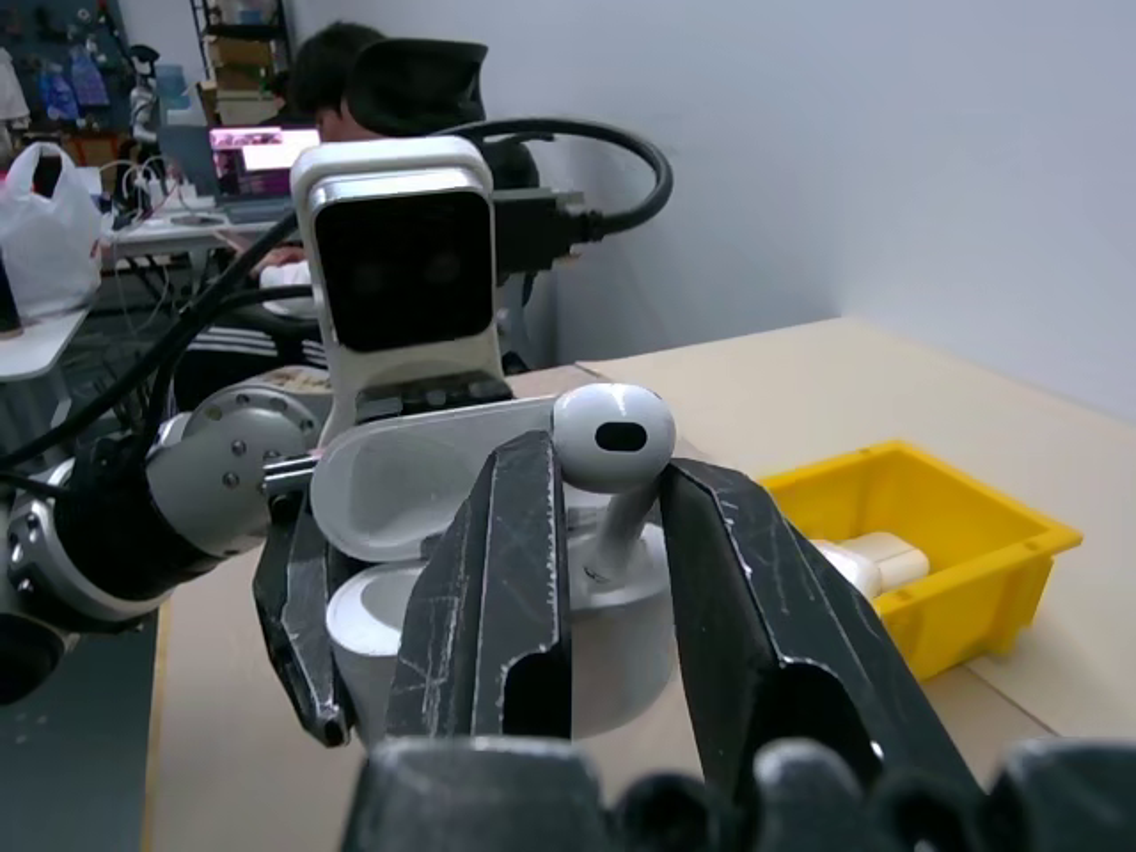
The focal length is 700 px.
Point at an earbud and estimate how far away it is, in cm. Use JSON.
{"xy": [613, 430], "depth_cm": 9.6}
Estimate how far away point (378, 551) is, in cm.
12.7
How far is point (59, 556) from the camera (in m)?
0.244
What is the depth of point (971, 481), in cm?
39.6
